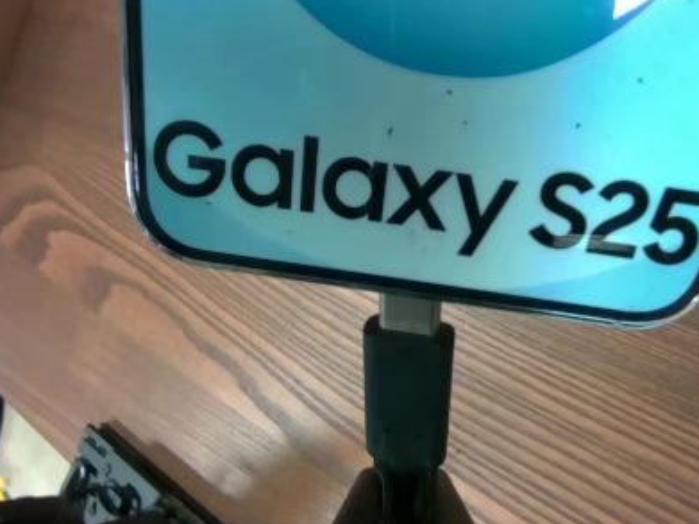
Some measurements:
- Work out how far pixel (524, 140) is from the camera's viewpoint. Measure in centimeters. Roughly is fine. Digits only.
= 7
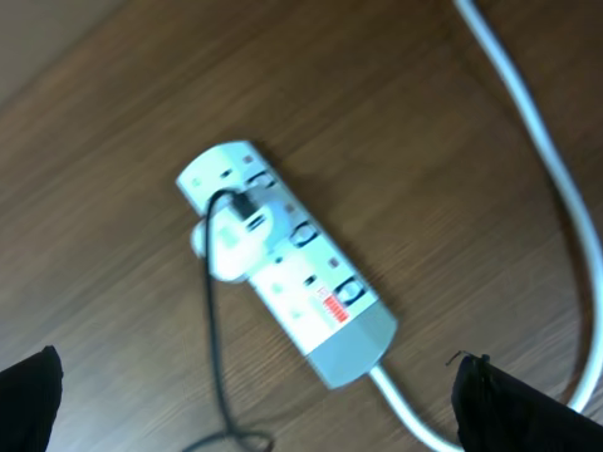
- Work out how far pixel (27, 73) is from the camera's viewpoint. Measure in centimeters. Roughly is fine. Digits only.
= 39
